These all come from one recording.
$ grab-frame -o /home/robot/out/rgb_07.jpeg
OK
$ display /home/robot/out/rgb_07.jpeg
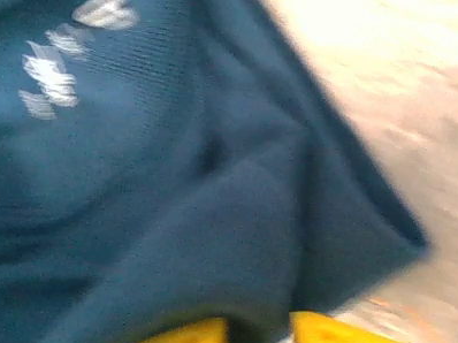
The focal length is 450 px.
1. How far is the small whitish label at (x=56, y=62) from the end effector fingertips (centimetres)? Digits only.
8.3
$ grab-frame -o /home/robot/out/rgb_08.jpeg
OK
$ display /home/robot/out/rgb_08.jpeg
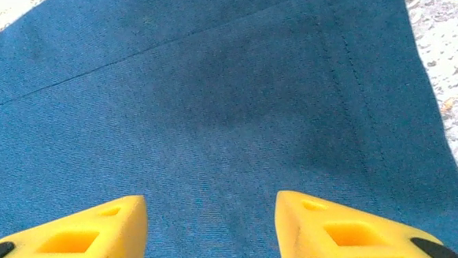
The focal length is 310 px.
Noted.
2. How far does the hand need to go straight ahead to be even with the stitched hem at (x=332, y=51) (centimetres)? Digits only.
2.9
